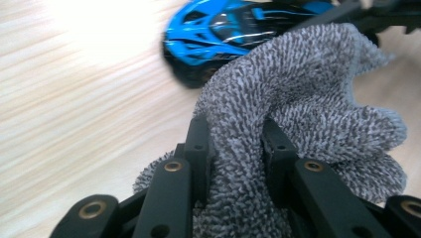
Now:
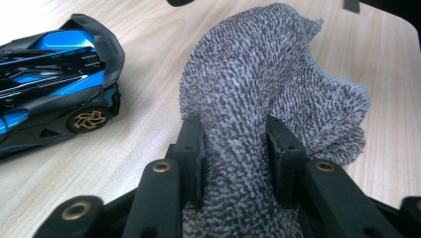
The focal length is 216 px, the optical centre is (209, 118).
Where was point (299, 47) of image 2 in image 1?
moved
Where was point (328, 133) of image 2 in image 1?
moved
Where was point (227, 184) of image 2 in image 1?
moved
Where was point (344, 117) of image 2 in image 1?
moved
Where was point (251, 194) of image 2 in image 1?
moved
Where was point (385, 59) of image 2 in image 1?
out of view
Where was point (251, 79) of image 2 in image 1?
moved
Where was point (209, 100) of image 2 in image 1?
moved
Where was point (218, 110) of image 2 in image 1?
moved
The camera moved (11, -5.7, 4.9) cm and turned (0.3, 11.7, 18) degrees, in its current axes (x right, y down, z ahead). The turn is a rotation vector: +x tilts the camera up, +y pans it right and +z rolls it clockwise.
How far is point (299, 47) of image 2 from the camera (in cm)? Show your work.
Same point in image 1: it moved, so can't triangulate
Estimated depth ≈ 9.9 cm
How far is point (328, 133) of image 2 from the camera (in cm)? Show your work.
Same point in image 1: it moved, so can't triangulate
Estimated depth ≈ 9.8 cm
